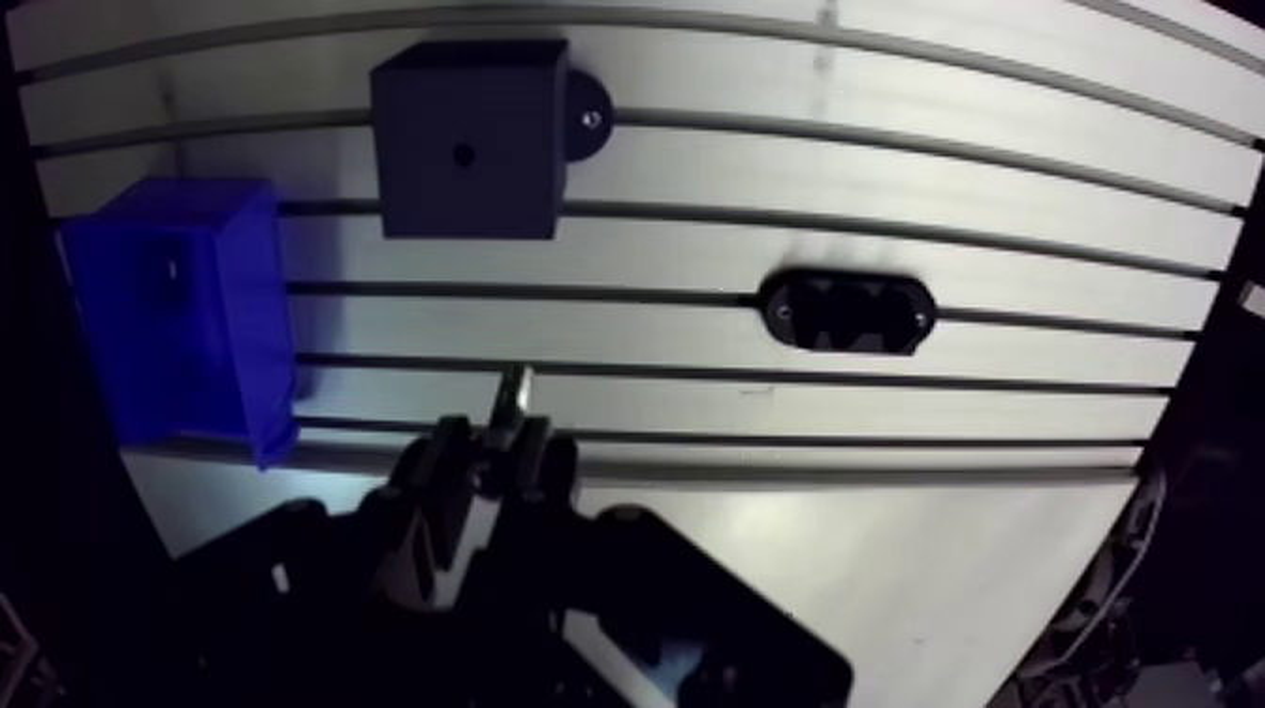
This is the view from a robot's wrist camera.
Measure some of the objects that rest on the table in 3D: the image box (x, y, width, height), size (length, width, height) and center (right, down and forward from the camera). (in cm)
black box: [371, 40, 196, 199], [7.7, 7.7, 7.2], [-6.6, -10.2, 30.5] cm

